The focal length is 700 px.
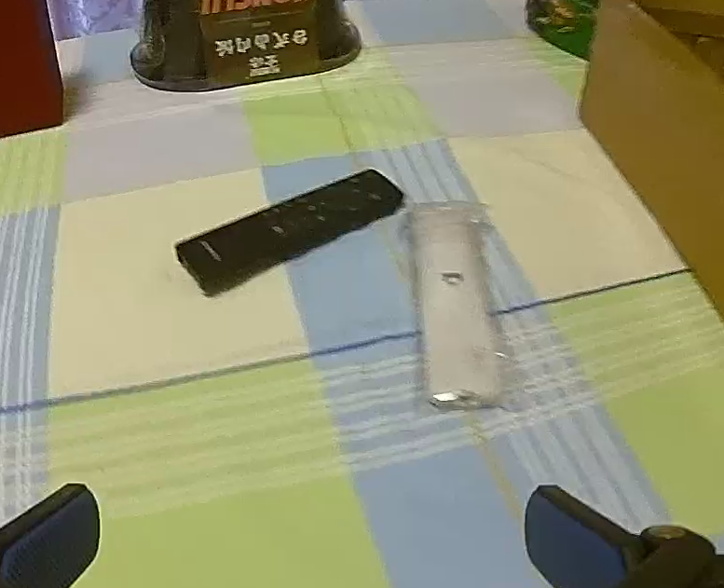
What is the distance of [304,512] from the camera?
0.31 meters

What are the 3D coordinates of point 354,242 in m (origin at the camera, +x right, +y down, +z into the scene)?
(-0.005, -0.033, 0.442)

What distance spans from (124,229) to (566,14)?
47.0cm

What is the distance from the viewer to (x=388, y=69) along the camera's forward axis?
608mm

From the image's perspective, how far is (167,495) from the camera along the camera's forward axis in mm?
311

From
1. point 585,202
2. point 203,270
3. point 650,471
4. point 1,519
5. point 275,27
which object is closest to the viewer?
point 1,519

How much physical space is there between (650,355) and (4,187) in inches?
18.13

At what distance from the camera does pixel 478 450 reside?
0.34 metres

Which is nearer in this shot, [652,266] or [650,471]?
[650,471]

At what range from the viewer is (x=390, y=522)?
308 mm

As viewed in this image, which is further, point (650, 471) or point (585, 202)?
point (585, 202)

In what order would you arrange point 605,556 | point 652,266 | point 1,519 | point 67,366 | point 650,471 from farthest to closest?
point 652,266 > point 67,366 > point 650,471 > point 1,519 > point 605,556

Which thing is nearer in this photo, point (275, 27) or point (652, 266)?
point (652, 266)

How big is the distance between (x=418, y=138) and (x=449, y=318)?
0.642ft

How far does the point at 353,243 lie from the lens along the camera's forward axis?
442 mm

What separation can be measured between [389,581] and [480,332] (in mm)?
151

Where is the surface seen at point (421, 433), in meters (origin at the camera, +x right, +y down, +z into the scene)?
(0.030, 0.070, 0.345)

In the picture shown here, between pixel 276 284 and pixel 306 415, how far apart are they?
0.10 meters

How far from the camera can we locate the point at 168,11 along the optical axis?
21.02 inches

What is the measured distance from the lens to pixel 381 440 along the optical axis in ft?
1.12

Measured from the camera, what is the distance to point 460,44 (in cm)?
65.6

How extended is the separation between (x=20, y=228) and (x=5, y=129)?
12.9 centimetres

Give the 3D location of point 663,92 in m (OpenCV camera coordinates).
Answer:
(0.211, -0.140, 0.437)
